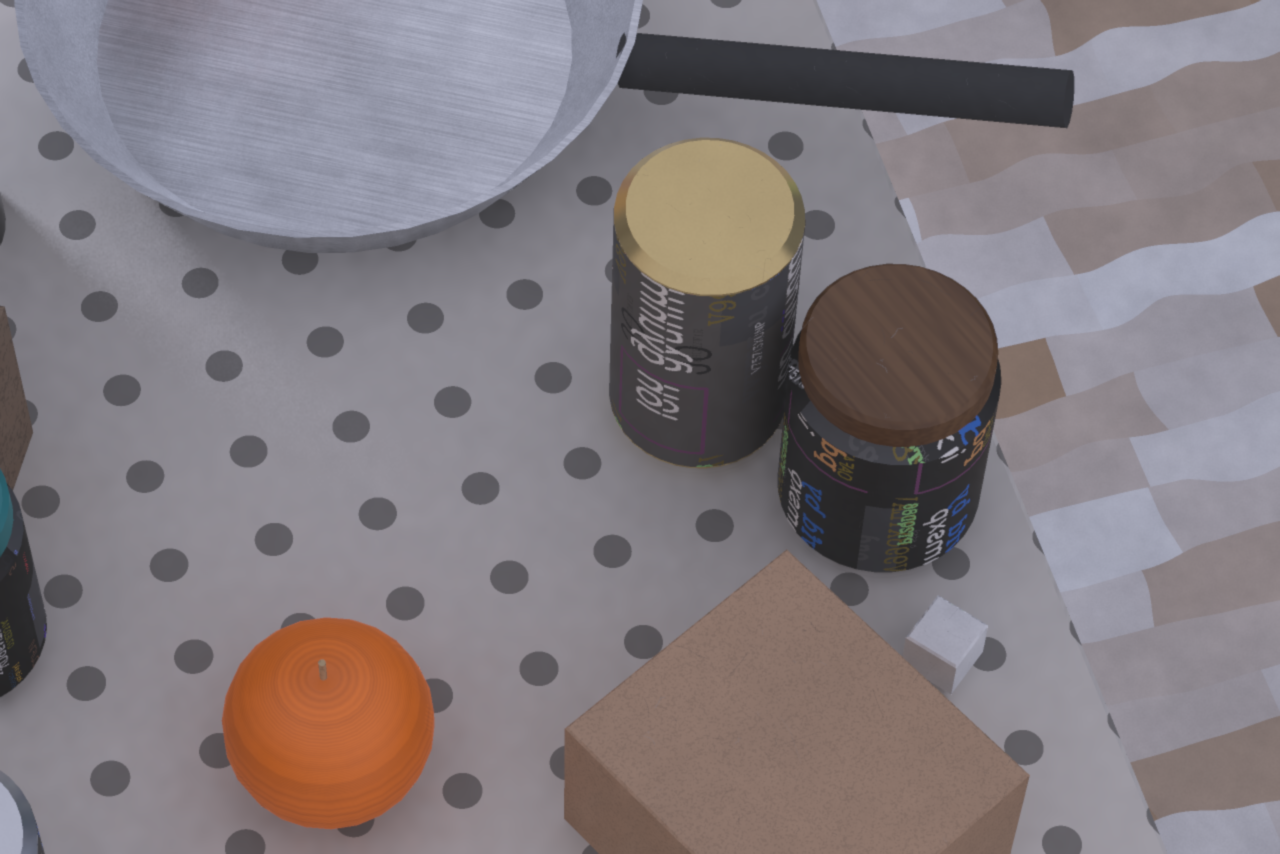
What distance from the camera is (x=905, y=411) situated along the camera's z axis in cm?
125.0

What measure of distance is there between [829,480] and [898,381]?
50 mm

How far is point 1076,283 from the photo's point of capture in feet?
7.659

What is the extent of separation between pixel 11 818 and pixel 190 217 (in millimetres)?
310

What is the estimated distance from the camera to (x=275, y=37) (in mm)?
1449

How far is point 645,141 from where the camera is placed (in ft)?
4.695

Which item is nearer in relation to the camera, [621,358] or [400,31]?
[621,358]

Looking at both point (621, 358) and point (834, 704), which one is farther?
point (621, 358)

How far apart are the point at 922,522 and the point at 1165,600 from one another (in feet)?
3.096

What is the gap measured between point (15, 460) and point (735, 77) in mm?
303

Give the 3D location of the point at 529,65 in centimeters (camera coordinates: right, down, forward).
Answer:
(-4.3, -14.1, 144.4)

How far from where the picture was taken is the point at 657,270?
4.114 ft

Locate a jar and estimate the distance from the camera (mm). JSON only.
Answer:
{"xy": [888, 417], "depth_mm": 1248}

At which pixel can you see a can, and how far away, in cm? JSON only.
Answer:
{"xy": [703, 300], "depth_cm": 125.5}

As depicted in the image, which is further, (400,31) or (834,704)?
(400,31)

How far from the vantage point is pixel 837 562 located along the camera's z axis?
4.352ft

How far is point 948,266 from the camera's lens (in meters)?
2.339

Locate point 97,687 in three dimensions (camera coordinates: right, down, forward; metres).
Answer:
(-0.191, 0.092, 1.301)

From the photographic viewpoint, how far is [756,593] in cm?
124.7
